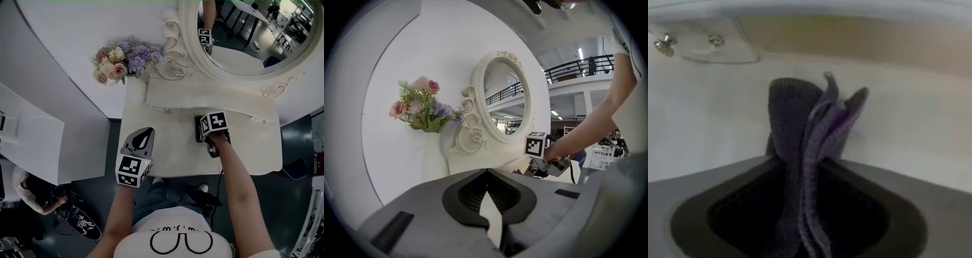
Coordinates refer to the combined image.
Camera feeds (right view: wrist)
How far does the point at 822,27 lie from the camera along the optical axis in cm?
17.2

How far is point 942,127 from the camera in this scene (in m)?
0.133

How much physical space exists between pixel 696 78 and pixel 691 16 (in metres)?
0.103

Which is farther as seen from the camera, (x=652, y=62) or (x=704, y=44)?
(x=652, y=62)

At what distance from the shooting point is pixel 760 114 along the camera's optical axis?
6.15 inches

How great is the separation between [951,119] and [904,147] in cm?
4.8

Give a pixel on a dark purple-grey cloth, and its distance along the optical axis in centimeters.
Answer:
(805,117), 11.2 centimeters

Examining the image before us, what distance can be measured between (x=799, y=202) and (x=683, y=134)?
129mm

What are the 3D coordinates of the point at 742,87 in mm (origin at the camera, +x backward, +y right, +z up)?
(-166, -65, 38)

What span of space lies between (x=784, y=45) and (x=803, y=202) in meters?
0.143

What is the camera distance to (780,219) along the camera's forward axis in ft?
0.366

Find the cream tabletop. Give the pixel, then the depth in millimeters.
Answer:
[654, 117], 171 millimeters

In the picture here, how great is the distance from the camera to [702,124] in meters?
0.161

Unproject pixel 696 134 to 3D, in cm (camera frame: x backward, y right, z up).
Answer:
(-16.0, -10.5, -1.0)

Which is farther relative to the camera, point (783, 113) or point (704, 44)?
point (704, 44)

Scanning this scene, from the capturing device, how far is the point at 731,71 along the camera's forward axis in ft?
0.567

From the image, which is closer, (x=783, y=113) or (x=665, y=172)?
(x=783, y=113)

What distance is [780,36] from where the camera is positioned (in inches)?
6.93

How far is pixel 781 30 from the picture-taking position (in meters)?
0.178
